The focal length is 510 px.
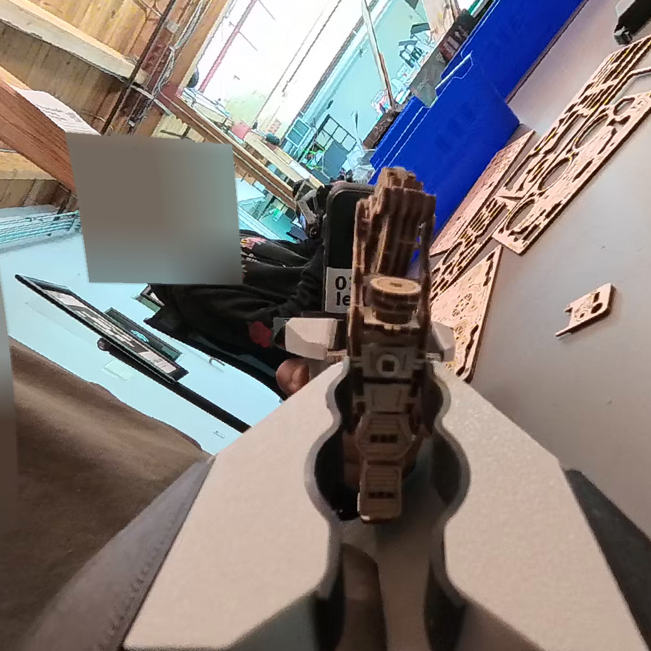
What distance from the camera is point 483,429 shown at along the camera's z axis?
9.8 cm

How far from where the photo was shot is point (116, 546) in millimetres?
77

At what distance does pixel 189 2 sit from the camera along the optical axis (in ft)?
18.537

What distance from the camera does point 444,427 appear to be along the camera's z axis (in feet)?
0.329

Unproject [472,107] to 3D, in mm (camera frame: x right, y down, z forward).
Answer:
(190, -260, 667)

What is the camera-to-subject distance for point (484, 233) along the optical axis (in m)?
0.511

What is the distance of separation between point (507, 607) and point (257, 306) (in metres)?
1.254

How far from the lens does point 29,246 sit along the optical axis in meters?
5.030

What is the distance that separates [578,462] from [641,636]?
0.503 feet

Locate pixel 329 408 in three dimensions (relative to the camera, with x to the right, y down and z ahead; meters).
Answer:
(0.002, 0.019, 0.109)

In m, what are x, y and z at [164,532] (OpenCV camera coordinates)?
(-0.025, 0.034, 0.079)

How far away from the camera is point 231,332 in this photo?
1.331m

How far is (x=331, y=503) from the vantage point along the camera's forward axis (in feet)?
0.956

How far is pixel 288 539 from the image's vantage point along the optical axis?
0.075 metres
